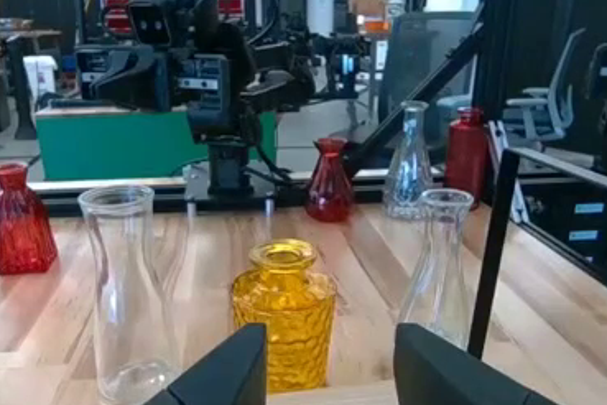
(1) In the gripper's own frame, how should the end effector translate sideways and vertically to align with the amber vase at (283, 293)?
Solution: 15 mm left, 87 mm down
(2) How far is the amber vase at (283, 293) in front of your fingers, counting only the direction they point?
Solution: approximately 221 mm
